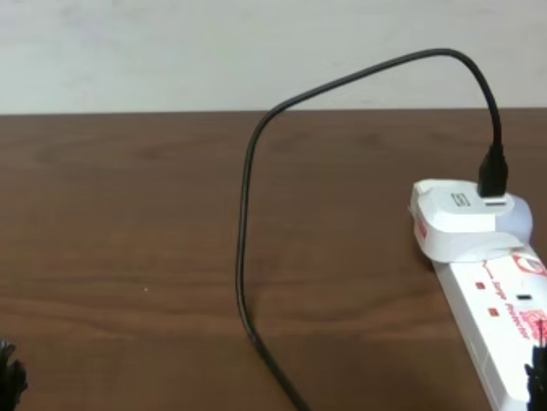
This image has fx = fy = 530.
Is the gripper going to be short of the white adapter at column 460, row 216 even after moving 100 mm in the direction it points?
Answer: yes
In the left-right direction, how far is the white adapter at column 460, row 216 from the fingers? A rough figure will do. Answer in a sentence.
Answer: That's 122 mm right.
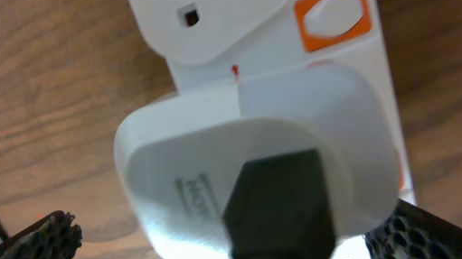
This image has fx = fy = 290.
Is the gripper going to be short of the orange switch at column 333, row 16 even after moving 40 mm in the direction it points?
Answer: no
In the left-right direction, how far is the white plug at column 183, row 182 from the fingers? A rough figure will do. Answer in a sentence.
Answer: That's 5 mm left.
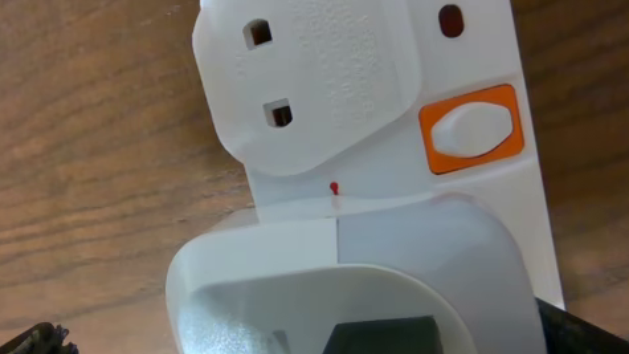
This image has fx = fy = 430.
Is the gripper going to be short of the orange switch even after moving 40 mm in the direction it points?
Answer: no
In the left-right direction, how far is the orange switch from the fingers? A rough figure will do. Answer in a sentence.
Answer: That's 45 mm right.
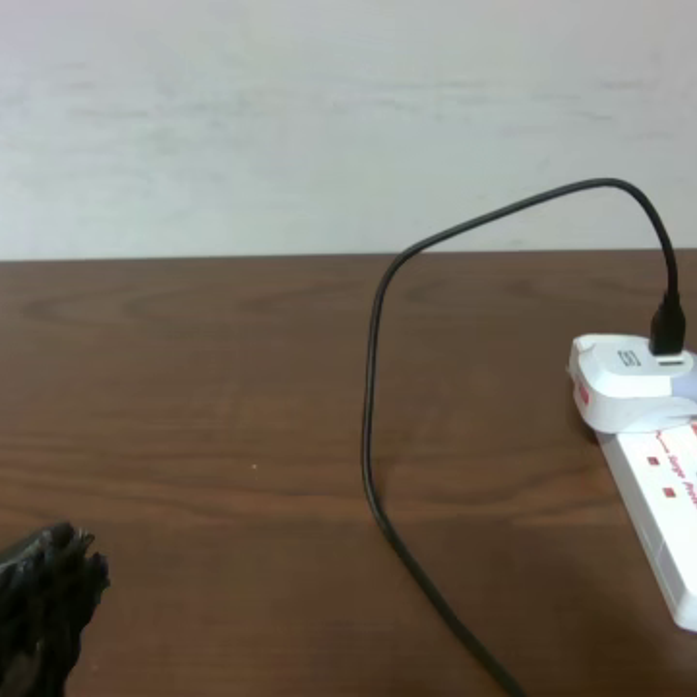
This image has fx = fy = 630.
Is the gripper going to be short of the socket at column 676, row 483 even after moving 400 mm in the direction it points?
Answer: no
In the left-right direction, how far is the socket at column 676, row 483 from the fingers? A rough figure will do. Answer in a sentence.
Answer: That's 136 mm right.
